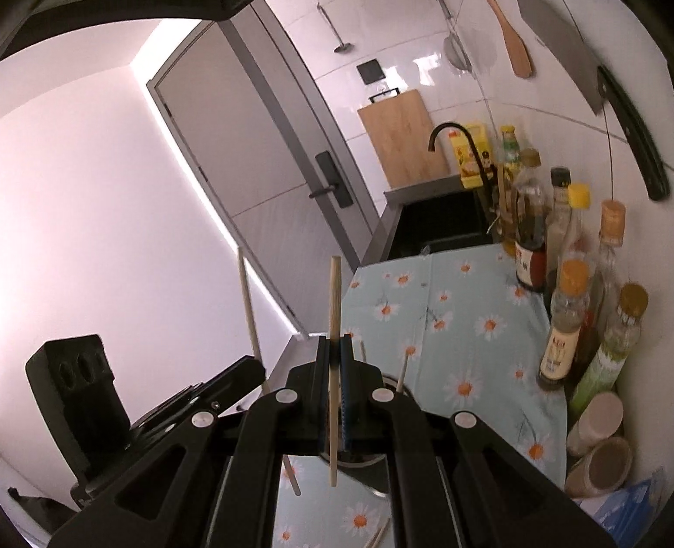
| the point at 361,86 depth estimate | 84.3cm. |
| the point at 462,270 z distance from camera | 56.6cm. |
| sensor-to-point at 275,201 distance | 135.4cm. |
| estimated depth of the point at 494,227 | 63.0cm. |
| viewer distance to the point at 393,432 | 6.2cm. |
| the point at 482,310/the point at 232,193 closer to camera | The point at 482,310. |
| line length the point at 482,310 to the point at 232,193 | 139.6cm. |
